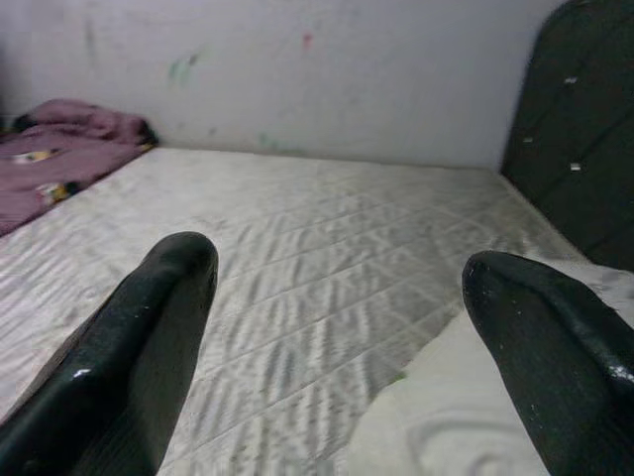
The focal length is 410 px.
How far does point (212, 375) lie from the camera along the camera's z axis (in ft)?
1.816

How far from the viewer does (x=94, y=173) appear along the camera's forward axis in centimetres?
112.6

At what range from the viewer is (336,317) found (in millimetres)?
676

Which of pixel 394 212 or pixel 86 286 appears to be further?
pixel 394 212

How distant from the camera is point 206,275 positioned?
9.5 centimetres

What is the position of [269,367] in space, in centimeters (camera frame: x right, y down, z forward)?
(-7.2, 18.2, 57.3)

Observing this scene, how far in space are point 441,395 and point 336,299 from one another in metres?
0.341

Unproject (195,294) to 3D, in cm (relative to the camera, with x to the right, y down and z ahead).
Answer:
(-2.7, 1.2, 8.6)

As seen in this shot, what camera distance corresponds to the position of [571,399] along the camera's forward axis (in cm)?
6.6

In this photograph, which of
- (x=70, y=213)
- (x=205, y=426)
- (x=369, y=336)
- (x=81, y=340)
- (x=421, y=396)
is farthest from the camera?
(x=70, y=213)

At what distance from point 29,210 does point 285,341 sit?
0.724m

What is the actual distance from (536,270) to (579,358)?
0.068ft

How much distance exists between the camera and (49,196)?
98.1 cm

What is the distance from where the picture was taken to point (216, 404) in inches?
20.16

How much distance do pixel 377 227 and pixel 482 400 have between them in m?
0.625

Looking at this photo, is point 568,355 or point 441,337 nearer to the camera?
point 568,355

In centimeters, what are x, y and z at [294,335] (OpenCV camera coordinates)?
(-4.0, 15.1, 63.1)

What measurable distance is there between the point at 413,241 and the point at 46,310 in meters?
0.720

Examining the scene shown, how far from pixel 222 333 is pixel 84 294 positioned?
0.269 meters

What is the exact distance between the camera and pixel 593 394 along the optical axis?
0.061 meters

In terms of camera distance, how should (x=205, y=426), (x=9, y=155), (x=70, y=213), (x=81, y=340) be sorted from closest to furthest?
(x=81, y=340)
(x=205, y=426)
(x=70, y=213)
(x=9, y=155)

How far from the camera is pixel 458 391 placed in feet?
1.273

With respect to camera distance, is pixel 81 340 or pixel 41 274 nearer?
pixel 81 340
